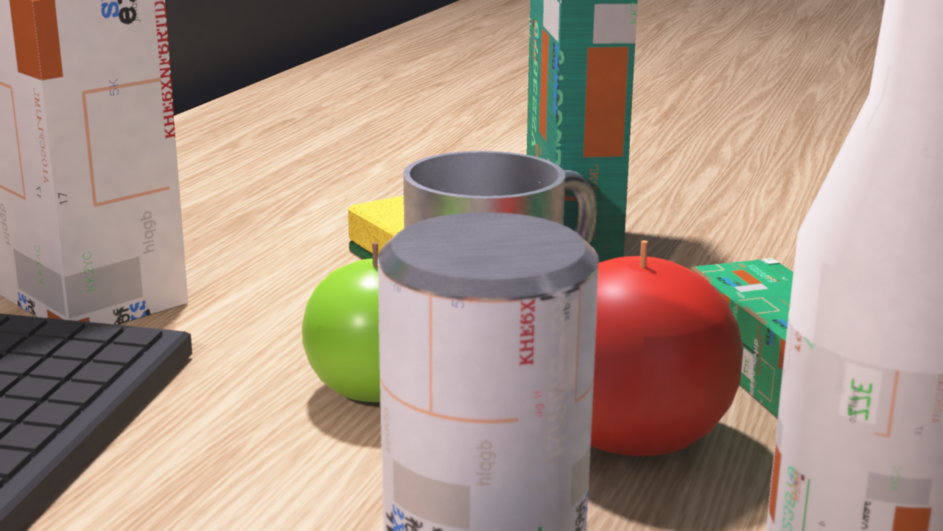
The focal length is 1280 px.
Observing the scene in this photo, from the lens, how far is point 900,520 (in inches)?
13.07

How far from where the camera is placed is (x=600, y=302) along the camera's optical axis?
479 millimetres

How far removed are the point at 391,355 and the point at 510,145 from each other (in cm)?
56.9

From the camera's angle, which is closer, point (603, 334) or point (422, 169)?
point (603, 334)

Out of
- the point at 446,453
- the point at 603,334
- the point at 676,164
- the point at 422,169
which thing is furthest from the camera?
the point at 676,164

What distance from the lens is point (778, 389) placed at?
21.06 inches

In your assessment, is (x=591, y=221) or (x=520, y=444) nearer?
(x=520, y=444)

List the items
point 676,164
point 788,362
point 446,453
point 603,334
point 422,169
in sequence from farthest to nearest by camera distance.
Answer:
point 676,164 → point 422,169 → point 603,334 → point 446,453 → point 788,362

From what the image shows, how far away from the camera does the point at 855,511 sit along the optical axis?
1.101 feet

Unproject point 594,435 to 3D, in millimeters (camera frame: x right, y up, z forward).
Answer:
(47, -65, 487)

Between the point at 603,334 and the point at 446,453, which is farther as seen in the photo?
the point at 603,334

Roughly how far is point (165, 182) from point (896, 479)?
1.318ft

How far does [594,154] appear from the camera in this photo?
0.65m

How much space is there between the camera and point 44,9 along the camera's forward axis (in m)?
0.56

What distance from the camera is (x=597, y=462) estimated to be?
0.50 m

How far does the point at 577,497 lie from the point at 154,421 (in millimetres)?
216

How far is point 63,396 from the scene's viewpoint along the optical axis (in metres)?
0.52

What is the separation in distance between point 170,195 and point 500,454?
312 millimetres

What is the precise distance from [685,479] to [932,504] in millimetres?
167

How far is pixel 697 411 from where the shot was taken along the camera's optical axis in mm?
476

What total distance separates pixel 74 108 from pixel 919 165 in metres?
0.40

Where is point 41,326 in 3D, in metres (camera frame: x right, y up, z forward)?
(-0.197, -0.028, 0.584)

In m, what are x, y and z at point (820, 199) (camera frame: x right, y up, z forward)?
(0.091, 0.017, 0.334)
